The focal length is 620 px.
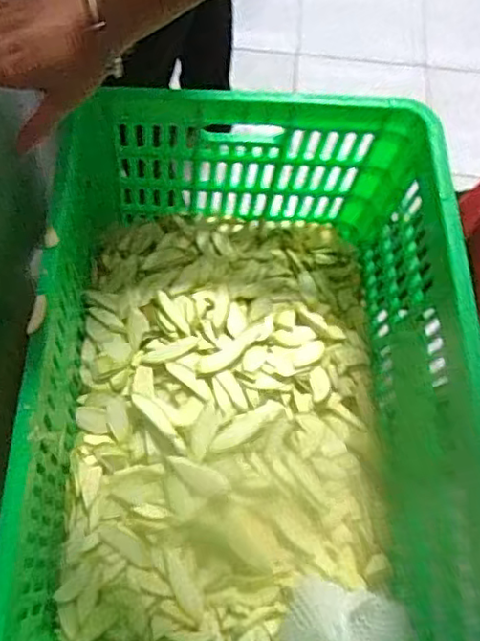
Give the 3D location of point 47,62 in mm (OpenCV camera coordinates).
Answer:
(-132, -177, 395)

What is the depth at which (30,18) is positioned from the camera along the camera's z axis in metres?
0.399

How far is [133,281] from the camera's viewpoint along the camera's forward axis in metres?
0.818

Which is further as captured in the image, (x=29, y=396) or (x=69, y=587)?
(x=69, y=587)

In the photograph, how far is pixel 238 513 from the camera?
70.0cm

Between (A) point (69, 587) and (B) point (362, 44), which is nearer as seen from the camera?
(A) point (69, 587)

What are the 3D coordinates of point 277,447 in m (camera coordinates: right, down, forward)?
(0.037, 0.142, 0.732)

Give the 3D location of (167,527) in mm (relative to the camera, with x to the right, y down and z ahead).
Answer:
(-84, 226, 694)

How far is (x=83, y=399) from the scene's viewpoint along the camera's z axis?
0.750 meters

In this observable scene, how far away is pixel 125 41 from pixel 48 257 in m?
0.246

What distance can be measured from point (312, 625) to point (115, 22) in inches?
22.00

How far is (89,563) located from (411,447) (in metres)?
0.368

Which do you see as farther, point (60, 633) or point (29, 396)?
point (60, 633)

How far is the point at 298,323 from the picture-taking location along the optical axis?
0.816m

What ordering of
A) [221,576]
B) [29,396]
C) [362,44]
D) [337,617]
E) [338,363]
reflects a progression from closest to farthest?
1. [29,396]
2. [337,617]
3. [221,576]
4. [338,363]
5. [362,44]

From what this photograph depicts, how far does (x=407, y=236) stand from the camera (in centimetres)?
73.3

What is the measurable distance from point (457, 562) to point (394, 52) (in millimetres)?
1268

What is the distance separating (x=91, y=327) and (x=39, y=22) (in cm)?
43.3

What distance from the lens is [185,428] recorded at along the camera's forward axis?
734 millimetres

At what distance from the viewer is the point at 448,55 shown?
1537 mm

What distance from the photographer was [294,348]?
2.618 ft

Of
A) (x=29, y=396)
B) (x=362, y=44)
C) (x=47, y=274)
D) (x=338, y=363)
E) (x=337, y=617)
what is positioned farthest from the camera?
(x=362, y=44)

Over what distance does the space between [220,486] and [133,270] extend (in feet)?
1.007
